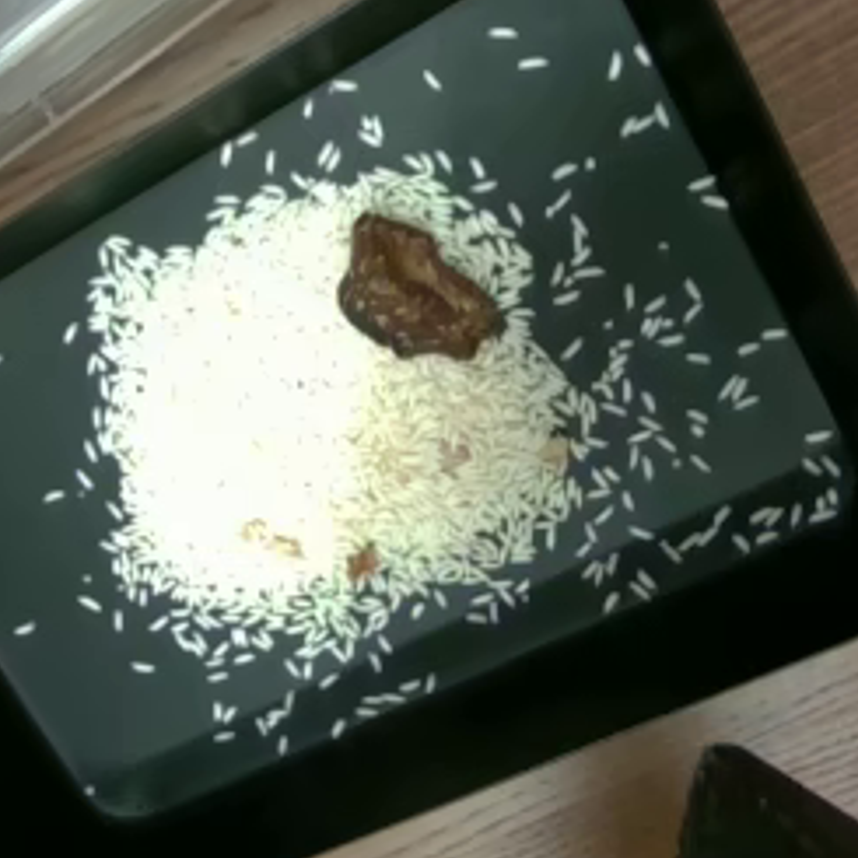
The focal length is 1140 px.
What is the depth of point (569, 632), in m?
0.320
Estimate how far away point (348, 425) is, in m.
0.312
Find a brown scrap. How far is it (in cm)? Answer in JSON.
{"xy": [421, 281], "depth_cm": 28.3}
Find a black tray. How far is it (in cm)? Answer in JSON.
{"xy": [803, 520], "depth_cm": 30.1}
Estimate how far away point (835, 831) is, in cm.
7.5
